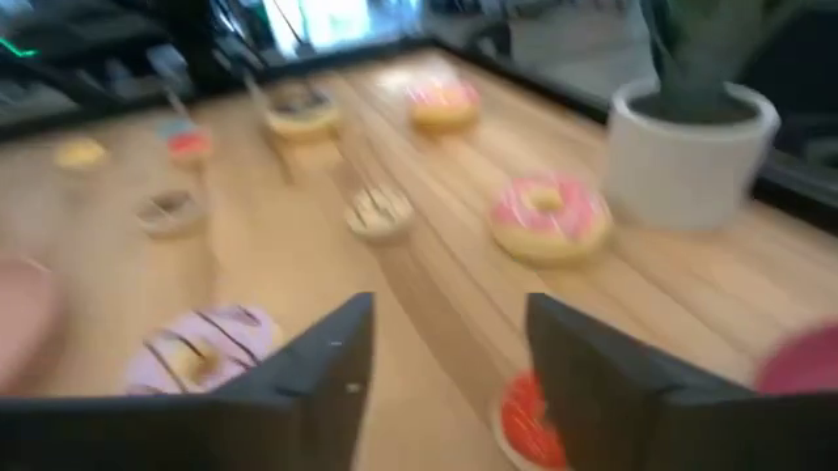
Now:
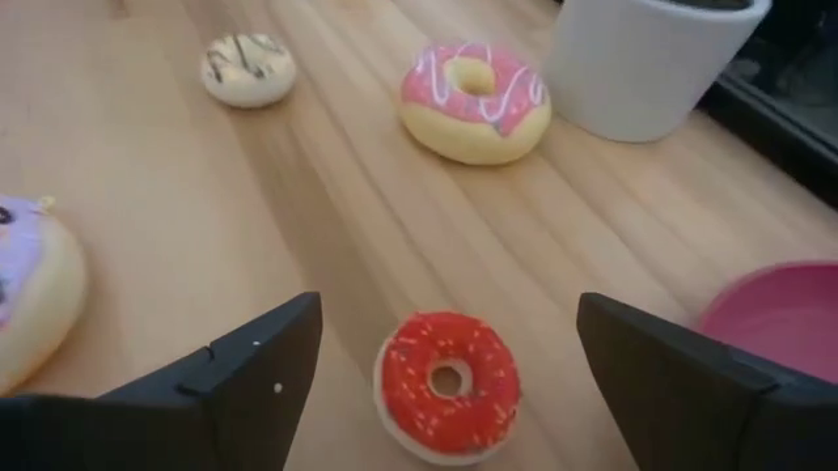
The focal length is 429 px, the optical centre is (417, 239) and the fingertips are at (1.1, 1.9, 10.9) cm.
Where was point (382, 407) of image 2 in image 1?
[504, 440]
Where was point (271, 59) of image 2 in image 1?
[395, 204]
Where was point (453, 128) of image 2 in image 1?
[533, 239]
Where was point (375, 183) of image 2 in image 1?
[478, 285]
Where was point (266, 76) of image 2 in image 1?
[392, 216]
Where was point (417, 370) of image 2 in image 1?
[524, 410]
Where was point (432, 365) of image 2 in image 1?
[534, 407]
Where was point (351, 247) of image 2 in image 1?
[465, 330]
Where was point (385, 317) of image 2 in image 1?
[495, 377]
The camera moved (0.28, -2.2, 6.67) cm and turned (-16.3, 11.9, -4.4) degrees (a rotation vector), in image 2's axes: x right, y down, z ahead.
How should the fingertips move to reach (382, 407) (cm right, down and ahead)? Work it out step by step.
In image 1: (504, 440)
Lens distortion: small
Corrected for the turn = (504, 440) rotated by (16.3, -11.9, 4.4) degrees = (400, 305)
Disparity in y = 305 - 407 = -102 px
Pixels from centre = 305 - 239 = 66 px
Depth = (focal length * move down - pixels from centre * move ahead) / disparity = (429 * (-2.2) - 66 * 6.67) / (-102) = (-943.8 - 440.22) / (-102) = -1384.02 / (-102) = 13.6 cm
Right of the camera = (x - centre x) * depth / focal length = (382 - 417) * 13.6 / 429 = -1.1 cm
Down from the camera = (y - centre y) * depth / focal length = (407 - 239) * 13.6 / 429 = 5.3 cm
Offset = (right, down, depth) - fingertips = (-1.1, 5.3, 13.6) - (1.1, 1.9, 10.9) = (-2.2, 3.4, 2.7) cm
Between the fingers? no
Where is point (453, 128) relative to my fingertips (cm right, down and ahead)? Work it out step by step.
In image 1: (533, 239)
Lens distortion: small
Corrected for the turn = (533, 239) rotated by (16.3, -11.9, 4.4) degrees = (448, 121)
Disparity in y = 121 - 128 = -7 px, too small to triangulate
Estimated depth ~ 20.4 cm
Right of the camera = (x - centre x) * depth / focal length = (453 - 417) * 20.4 / 429 = 1.7 cm
Down from the camera = (y - centre y) * depth / focal length = (128 - 239) * 20.4 / 429 = -5.3 cm
Offset = (right, down, depth) - fingertips = (1.7, -5.3, 20.4) - (1.1, 1.9, 10.9) = (0.6, -7.2, 9.5) cm
Between the fingers? no
